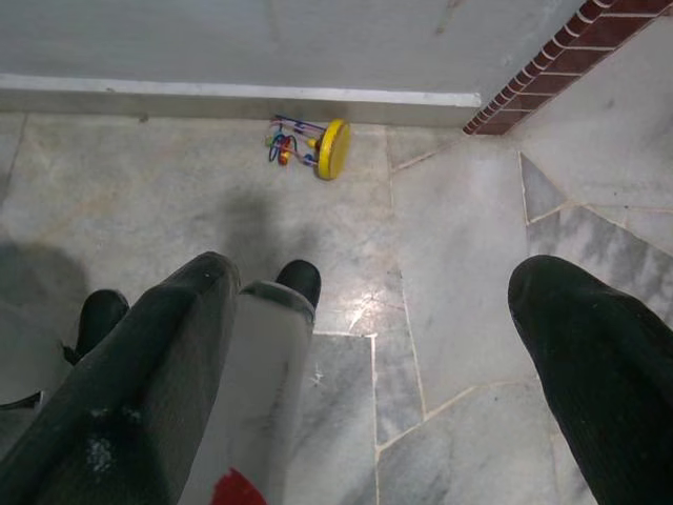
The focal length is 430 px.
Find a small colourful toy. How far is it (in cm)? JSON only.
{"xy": [328, 142], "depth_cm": 57.7}
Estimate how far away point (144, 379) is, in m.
0.058
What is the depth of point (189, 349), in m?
0.070
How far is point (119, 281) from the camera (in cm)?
64.3
